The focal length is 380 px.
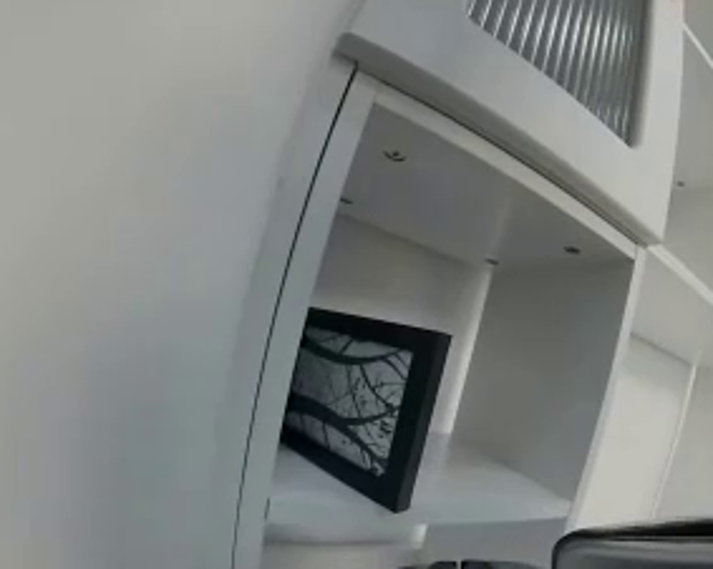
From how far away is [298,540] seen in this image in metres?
0.41

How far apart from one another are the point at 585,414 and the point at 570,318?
0.10m

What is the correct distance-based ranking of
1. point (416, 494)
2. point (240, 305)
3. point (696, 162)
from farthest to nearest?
point (696, 162)
point (416, 494)
point (240, 305)

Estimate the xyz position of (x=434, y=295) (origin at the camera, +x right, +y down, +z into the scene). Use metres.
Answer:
(0.098, 0.013, 0.480)

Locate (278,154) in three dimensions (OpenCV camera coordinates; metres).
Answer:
(-0.042, -0.069, 0.209)

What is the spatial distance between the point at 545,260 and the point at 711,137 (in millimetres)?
428

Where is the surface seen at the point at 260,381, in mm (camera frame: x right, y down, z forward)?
(-50, 48, 195)

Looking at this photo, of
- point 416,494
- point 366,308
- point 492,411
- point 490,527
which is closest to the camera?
point 416,494

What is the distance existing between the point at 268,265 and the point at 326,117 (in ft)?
0.28

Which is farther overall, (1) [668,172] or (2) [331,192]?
(1) [668,172]

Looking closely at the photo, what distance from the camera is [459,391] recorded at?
0.47m

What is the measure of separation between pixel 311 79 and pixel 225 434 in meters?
0.20

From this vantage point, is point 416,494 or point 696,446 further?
point 696,446

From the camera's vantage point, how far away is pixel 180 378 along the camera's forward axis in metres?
0.19

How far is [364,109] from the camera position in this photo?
218mm

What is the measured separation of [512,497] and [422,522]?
96 mm

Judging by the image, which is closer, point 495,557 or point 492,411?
point 495,557

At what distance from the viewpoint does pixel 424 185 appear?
306 millimetres

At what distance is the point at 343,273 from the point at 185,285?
265 mm

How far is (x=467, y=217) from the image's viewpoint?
1.123 ft

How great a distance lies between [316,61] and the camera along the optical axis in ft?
0.71

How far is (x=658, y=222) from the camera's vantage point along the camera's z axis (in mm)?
268

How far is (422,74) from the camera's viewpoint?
212 mm
